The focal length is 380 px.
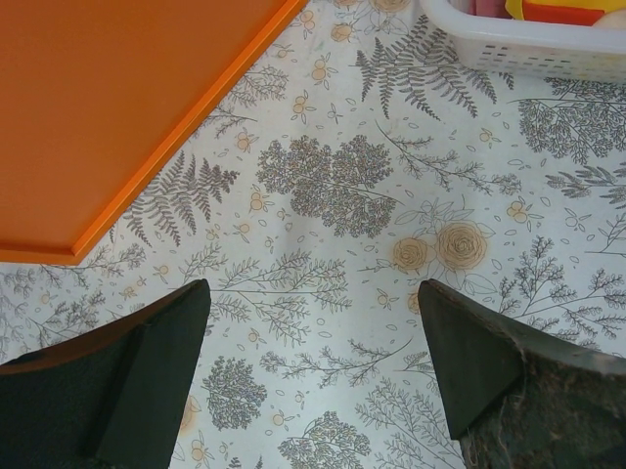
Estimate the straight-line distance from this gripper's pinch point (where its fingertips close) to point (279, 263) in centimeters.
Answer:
19.0

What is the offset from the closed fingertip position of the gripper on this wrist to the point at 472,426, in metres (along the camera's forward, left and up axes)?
(-0.049, -0.042, -0.031)

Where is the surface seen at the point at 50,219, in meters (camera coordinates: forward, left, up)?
(0.321, 0.225, 0.017)

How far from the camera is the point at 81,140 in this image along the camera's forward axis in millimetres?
289

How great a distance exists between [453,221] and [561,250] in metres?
0.084

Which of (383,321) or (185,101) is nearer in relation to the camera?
(383,321)

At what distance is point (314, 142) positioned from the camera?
13.48 inches

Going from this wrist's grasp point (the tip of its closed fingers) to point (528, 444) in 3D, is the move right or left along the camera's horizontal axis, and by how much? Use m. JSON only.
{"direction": "right", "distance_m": 0.043}

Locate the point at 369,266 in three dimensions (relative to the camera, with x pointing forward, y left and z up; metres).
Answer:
(0.321, -0.044, -0.023)

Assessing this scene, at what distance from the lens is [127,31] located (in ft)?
0.835

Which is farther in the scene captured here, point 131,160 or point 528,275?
point 131,160

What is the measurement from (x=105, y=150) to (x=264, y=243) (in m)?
0.152

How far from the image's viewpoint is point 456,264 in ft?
1.009

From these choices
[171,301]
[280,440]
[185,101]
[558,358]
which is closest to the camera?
[558,358]

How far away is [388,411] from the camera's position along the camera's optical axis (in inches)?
12.03

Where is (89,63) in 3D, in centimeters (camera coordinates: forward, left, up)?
(25.0, 15.0, 11.6)

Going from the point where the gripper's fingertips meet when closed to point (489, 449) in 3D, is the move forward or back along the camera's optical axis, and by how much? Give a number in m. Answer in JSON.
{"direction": "back", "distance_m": 0.059}

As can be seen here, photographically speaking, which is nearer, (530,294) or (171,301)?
(171,301)

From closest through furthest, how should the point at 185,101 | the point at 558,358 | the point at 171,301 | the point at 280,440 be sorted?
the point at 558,358 < the point at 171,301 < the point at 280,440 < the point at 185,101

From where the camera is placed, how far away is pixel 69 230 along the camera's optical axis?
348 mm

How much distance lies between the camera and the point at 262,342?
1.089 ft

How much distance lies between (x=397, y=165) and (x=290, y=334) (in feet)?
0.560

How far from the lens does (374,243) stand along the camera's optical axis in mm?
322

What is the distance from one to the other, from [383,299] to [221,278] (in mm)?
145

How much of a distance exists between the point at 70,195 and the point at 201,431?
0.232 m

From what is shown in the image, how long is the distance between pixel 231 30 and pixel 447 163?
8.46 inches

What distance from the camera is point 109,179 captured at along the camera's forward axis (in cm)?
34.1
